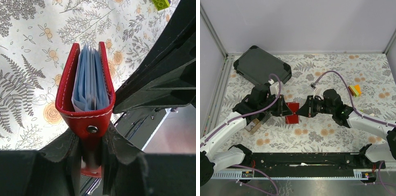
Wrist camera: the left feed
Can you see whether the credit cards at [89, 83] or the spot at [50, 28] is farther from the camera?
the spot at [50, 28]
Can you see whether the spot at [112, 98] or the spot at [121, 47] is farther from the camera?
the spot at [121, 47]
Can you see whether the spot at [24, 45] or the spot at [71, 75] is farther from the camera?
the spot at [24, 45]
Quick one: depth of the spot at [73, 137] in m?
0.096 metres
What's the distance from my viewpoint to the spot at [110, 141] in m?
0.090 metres
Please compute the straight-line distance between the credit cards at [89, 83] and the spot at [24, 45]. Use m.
0.201 metres
